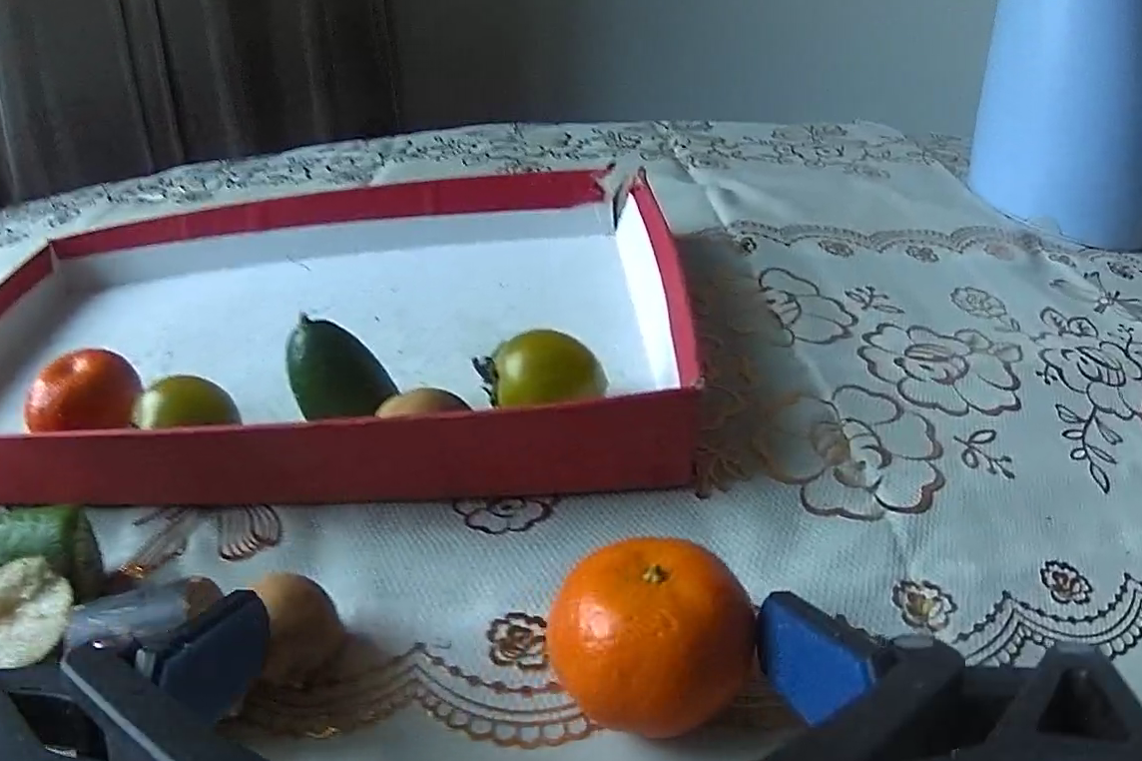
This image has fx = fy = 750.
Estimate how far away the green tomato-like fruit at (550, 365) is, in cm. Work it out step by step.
Physical size: about 3.6 cm
Edge pixels: (479, 375), (597, 360)
Size in the image = sqrt((597 - 479)^2 + (375 - 360)^2) = 119 px
Distance from the camera = focal length * physical size / size in the image = 750 * 3.6 / 119 = 22.7 cm
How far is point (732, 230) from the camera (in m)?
0.37
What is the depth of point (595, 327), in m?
0.29
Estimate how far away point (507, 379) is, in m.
0.22
